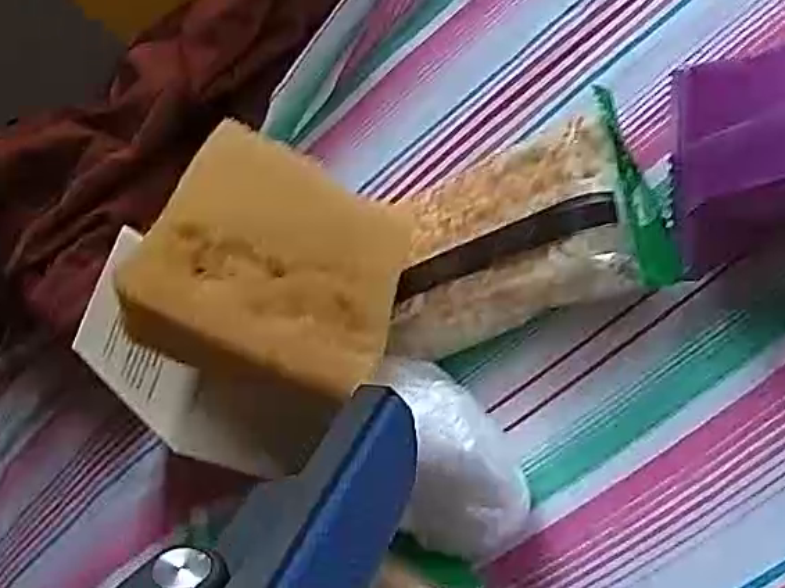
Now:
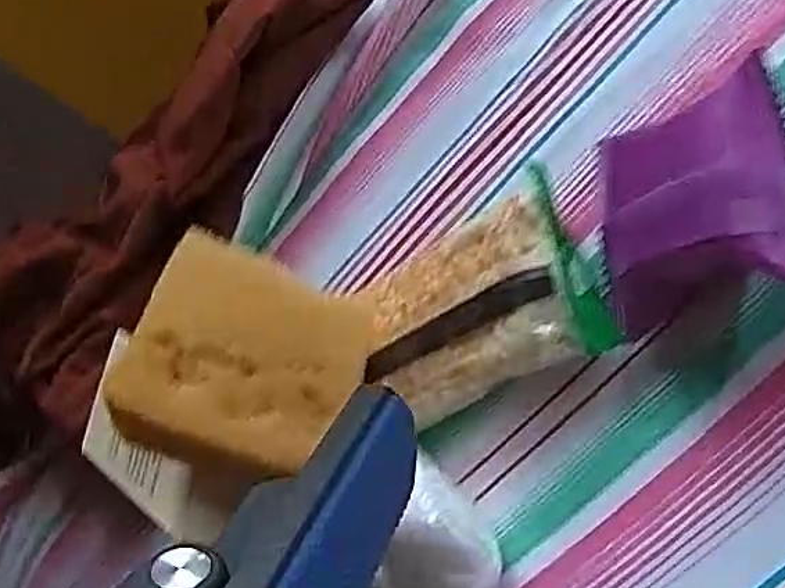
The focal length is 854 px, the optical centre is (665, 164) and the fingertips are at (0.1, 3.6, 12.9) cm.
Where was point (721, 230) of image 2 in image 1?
out of view
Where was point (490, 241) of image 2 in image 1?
[549, 162]
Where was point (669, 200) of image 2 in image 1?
[749, 136]
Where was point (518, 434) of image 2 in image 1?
[561, 363]
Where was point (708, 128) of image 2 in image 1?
out of view
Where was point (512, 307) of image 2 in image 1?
[569, 231]
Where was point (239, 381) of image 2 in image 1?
[266, 282]
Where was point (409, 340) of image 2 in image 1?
[451, 257]
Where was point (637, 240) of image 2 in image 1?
[711, 175]
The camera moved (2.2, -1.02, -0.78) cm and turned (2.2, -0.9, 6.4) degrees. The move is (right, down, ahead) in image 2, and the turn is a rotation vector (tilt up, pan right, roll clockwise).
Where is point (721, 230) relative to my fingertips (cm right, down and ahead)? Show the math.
Match in image 1: out of view, so can't triangulate
Depth by eye: about 18.5 cm
Right of the camera = (x - centre x) * depth / focal length = (721 - 665) * 18.5 / 854 = 1.2 cm
Down from the camera = (y - centre y) * depth / focal length = (230 - 164) * 18.5 / 854 = 1.4 cm
From the fingertips = (right, down, depth) - fingertips = (1.2, 1.4, 18.5) - (0.1, 3.6, 12.9) = (1.1, -2.2, 5.6) cm
Between the fingers? no
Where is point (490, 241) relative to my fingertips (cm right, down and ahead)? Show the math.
Match in image 1: (549, 162)
Lens distortion: small
Corrected for the turn = (549, 162) rotated by (-2.2, 0.9, -6.4) degrees = (565, 207)
Parallax in x = 565 - 490 = 75 px
Pixels from centre = 565 - 665 = -100 px
Depth = (focal length * move right - pixels from centre * move ahead) / parallax = (854 * 2.2 - (-100) * (-0.78)) / 75 = (1878.8 - 78) / 75 = 1800.8 / 75 = 24.0 cm
Right of the camera = (x - centre x) * depth / focal length = (490 - 665) * 24.0 / 854 = -4.9 cm
Down from the camera = (y - centre y) * depth / focal length = (241 - 164) * 24.0 / 854 = 2.2 cm
From the fingertips = (right, down, depth) - fingertips = (-4.9, 2.2, 24.0) - (0.1, 3.6, 12.9) = (-5.0, -1.4, 11.1) cm
Between the fingers? no
